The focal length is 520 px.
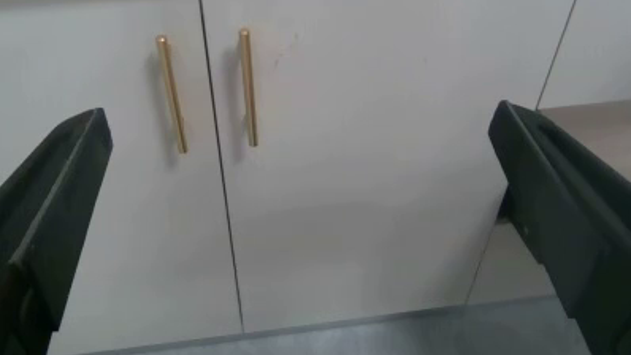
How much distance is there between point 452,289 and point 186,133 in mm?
579

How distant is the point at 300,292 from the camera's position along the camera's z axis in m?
0.856

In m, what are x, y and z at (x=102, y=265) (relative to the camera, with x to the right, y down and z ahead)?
(-0.293, 0.120, 0.698)

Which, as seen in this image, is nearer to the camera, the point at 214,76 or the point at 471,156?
the point at 214,76

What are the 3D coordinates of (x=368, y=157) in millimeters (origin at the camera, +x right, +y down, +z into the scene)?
(64, -26, 672)

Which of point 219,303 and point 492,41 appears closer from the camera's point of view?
point 492,41

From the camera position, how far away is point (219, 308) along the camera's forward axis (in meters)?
0.838

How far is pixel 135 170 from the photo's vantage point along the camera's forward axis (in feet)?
1.956

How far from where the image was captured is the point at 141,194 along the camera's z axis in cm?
62.3

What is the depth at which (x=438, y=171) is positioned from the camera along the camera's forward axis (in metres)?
0.720

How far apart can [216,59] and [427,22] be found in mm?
222

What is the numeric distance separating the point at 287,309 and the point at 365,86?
44.7 cm

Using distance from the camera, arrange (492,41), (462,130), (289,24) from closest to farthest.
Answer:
(289,24), (492,41), (462,130)

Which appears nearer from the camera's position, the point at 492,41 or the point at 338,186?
the point at 492,41

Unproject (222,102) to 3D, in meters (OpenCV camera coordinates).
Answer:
(-0.102, -0.082, 0.559)

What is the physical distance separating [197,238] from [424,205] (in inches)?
12.60

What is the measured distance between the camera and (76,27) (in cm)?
45.7

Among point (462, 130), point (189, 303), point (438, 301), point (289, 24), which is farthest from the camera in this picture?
point (438, 301)

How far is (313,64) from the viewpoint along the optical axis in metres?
0.551

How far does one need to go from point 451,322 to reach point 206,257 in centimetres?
55.8

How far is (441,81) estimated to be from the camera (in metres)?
0.613

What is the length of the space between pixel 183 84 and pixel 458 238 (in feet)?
1.674

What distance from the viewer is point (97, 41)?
471mm
